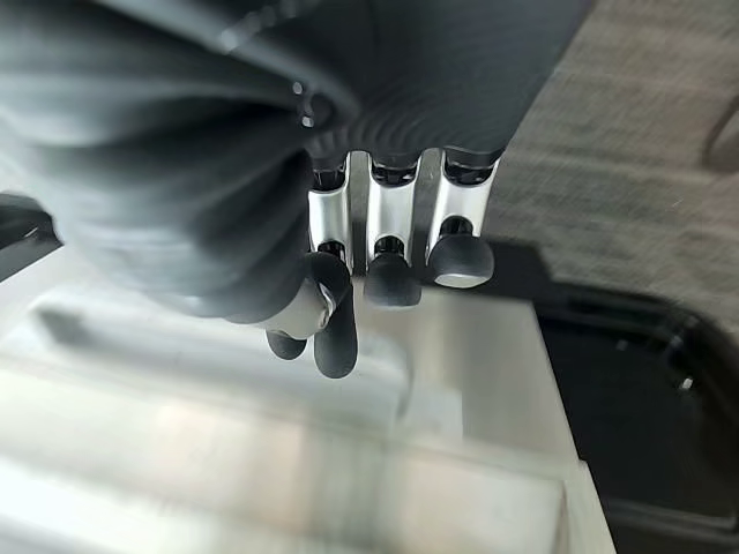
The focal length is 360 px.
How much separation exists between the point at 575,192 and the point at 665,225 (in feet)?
0.483

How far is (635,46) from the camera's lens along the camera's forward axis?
427 mm

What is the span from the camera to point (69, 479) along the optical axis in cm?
16.1

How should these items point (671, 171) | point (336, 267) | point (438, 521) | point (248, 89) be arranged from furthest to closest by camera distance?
point (671, 171), point (438, 521), point (336, 267), point (248, 89)

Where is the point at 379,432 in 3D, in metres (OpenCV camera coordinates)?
(0.013, 0.067, 0.177)

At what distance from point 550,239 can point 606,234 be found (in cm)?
8.0

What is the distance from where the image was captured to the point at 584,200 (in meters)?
0.546

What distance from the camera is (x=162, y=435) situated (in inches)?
7.03

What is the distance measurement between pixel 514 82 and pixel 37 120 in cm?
7.2

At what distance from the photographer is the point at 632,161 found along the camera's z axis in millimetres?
502

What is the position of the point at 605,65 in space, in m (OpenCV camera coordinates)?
(0.309, -0.283, 0.444)

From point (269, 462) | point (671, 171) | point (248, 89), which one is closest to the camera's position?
point (248, 89)

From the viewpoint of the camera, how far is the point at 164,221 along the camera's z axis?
0.050 metres

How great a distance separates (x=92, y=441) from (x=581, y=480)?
0.734ft

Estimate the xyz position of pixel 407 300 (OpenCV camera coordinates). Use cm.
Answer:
(2.0, 0.2, 13.3)

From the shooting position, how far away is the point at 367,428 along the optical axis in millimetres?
180

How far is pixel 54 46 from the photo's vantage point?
0.123 feet

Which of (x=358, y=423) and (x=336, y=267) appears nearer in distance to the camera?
(x=336, y=267)

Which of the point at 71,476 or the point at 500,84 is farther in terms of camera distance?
the point at 71,476

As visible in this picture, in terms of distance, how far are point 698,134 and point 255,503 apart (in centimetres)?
65.2

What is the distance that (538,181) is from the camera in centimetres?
54.3

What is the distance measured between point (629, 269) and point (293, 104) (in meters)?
0.716

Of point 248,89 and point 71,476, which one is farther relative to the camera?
point 71,476
